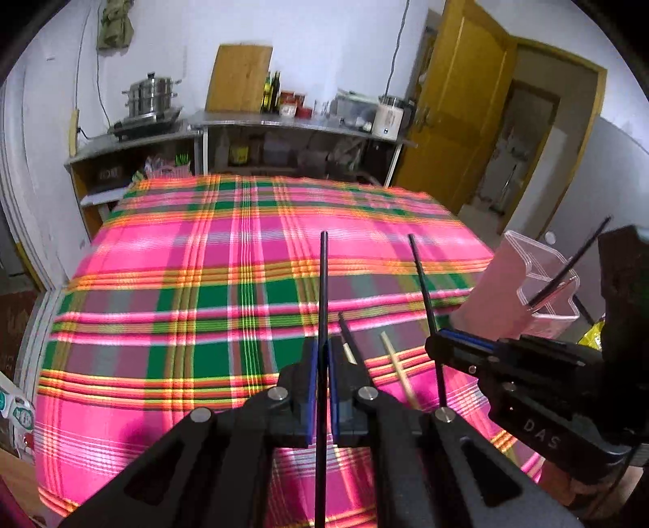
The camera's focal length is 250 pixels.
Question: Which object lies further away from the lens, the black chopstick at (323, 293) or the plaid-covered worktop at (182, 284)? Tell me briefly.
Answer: The plaid-covered worktop, by depth.

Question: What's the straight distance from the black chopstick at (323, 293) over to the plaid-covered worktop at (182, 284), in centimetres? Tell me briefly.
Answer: About 19 cm apart.

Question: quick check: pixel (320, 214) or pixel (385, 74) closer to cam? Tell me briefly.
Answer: Should be pixel (320, 214).

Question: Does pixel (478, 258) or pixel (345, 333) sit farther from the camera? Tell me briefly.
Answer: Looks like pixel (478, 258).

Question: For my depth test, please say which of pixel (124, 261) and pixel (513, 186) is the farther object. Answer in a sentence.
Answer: It's pixel (513, 186).

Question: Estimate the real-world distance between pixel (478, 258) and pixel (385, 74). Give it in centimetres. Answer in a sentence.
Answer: My estimate is 154 cm.

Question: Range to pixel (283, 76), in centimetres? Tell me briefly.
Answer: Somewhere near 108 cm.

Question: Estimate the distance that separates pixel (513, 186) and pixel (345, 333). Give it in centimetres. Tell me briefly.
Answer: About 419 cm.

